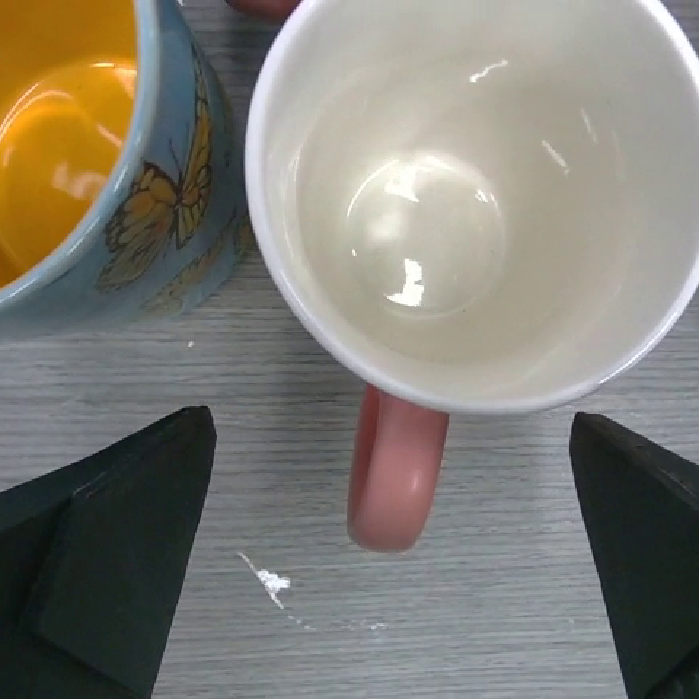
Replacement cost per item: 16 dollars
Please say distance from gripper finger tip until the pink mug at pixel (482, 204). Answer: 9.0 centimeters in a straight line.
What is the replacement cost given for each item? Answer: Each item costs 16 dollars to replace.
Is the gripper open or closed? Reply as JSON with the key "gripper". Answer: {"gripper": "open"}
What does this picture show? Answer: Two dark gripper fingers reach over a grey wood-grain surface toward a white-lined mug with a pink handle, next to a blue cup with a butterfly design and an orange-yellow inside.
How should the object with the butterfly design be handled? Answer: Grip it gently and keep it upright, as it looks breakable.
